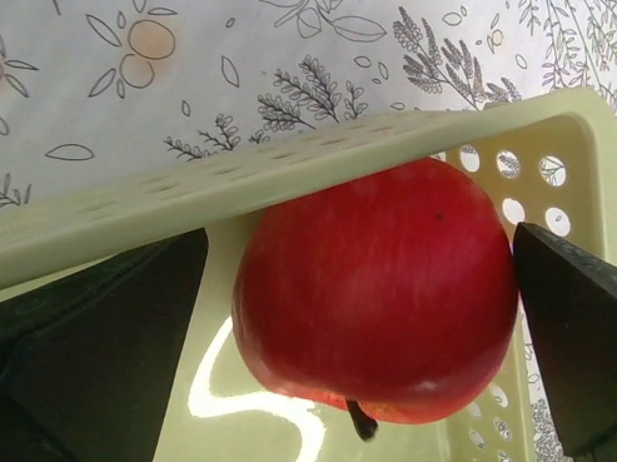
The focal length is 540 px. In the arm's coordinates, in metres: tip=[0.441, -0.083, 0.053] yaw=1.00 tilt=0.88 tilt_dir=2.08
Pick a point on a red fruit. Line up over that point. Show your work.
Red fruit: at (374, 293)
Spot straight below the gripper: (356, 234)
Gap right in the picture: about -0.014 m, ignoring height (the point only appears right of the landing spot because of the viewpoint)
Gap up in the picture: about -0.004 m
Picture right, in the arm's axes = (cos(yaw), sin(yaw)) = (cos(1.00), sin(1.00)) = (0.540, 0.841)
Picture up, in the arm's axes = (-sin(yaw), cos(yaw)) = (-0.841, 0.540)
Move = gap right * picture right + gap up * picture up = -0.014 * (0.540, 0.841) + (-0.004) * (-0.841, 0.540) = (-0.004, -0.014) m
Target = tip + move = (0.441, -0.083) + (-0.004, -0.014) = (0.437, -0.097) m
Length of the move = sqrt((-0.004)^2 + (-0.014)^2) = 0.015 m
Lined up before the move (within 0.02 m)? 0.015 < 0.02, so yes
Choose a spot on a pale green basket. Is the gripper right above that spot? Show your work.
Pale green basket: at (540, 154)
Spot straight below the gripper: (356, 234)
Gap right in the picture: about 0.041 m
Gap up in the picture: about 0.023 m
Picture right, in the arm's axes = (cos(yaw), sin(yaw)) = (cos(1.00), sin(1.00)) = (0.540, 0.841)
Picture up, in the arm's axes = (-sin(yaw), cos(yaw)) = (-0.841, 0.540)
Move = gap right * picture right + gap up * picture up = 0.041 * (0.540, 0.841) + 0.023 * (-0.841, 0.540) = (0.003, 0.047) m
Target = tip + move = (0.441, -0.083) + (0.003, 0.047) = (0.444, -0.036) m
Length of the move = sqrt(0.003^2 + 0.047^2) = 0.047 m
Lined up (within 0.02 m)? 0.047 >= 0.02, so no
